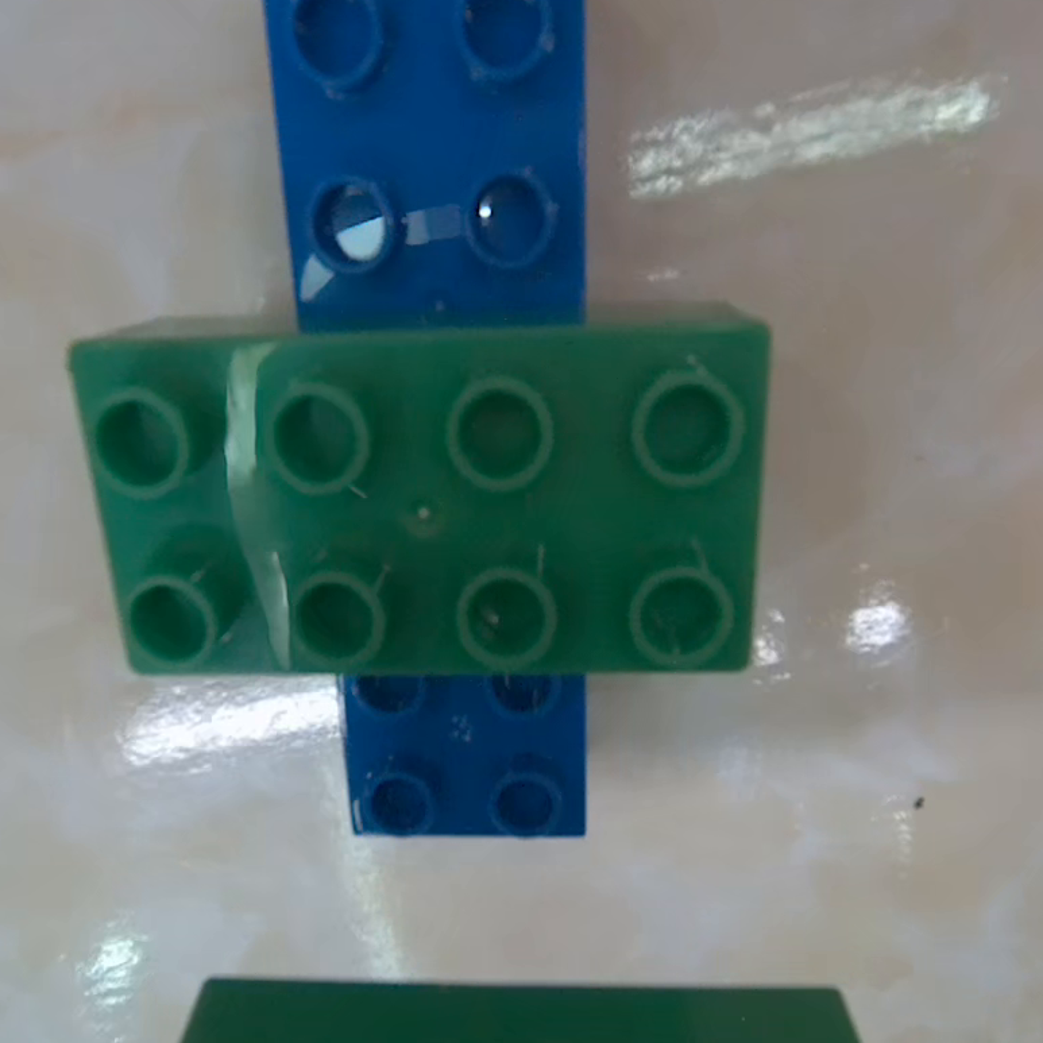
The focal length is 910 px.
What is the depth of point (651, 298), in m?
0.12
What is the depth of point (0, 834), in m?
0.15
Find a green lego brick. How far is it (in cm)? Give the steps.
Location: (390, 499)
Endpoints: (99, 507), (760, 488)
Size in the image = √((760 − 99)² + (507 − 488)²) = 661 px
Real size ≈ 6.1 cm
Depth = focal length × real size / size in the image = 910 × 6.1 / 661 = 8.4 cm
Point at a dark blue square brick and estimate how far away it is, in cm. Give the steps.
Location: (427, 34)
Endpoints: (278, 139), (583, 124)
Size in the image = √((583 − 278)² + (139 − 124)²) = 305 px
Real size ≈ 3.1 cm
Depth = focal length × real size / size in the image = 910 × 3.1 / 305 = 9.2 cm
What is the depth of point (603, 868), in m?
0.14
